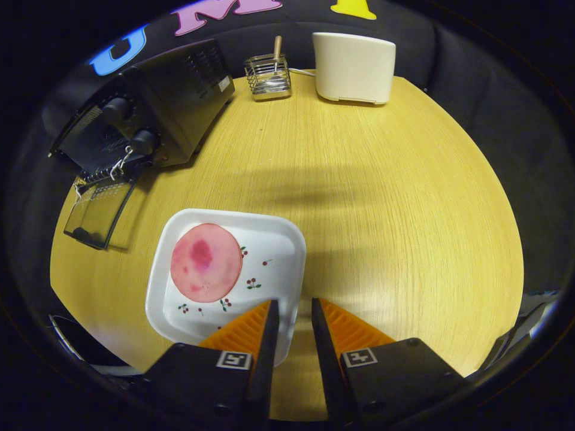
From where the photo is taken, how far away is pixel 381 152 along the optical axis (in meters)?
0.226

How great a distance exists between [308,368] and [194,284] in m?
0.149

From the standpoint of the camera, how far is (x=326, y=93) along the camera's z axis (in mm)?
262

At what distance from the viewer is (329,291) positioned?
161 millimetres

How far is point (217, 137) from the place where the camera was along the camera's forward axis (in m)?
0.296

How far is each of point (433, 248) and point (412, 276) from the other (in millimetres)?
43

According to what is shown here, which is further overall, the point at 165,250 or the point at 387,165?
the point at 387,165

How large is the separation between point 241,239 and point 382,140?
9.43 inches

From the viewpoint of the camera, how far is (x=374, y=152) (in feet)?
0.747

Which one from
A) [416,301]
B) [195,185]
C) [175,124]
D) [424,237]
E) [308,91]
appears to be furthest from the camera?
[308,91]

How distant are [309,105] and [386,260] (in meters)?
0.315

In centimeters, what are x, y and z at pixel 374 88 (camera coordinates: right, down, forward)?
(13.2, -23.1, 22.0)

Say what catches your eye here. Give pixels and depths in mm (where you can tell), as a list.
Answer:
- black toaster oven (159,114): 167 mm
- round wooden table (386,209): 189 mm
- small wire holder (266,78)
- cream-coloured appliance (353,67)
- white square plate (272,263): 178 mm

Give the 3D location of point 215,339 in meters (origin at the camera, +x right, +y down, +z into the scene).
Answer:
(-0.042, 0.079, 0.084)

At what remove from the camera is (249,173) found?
0.240 m

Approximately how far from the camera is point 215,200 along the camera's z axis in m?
0.230

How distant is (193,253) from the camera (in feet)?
0.618

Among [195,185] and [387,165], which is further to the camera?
[195,185]
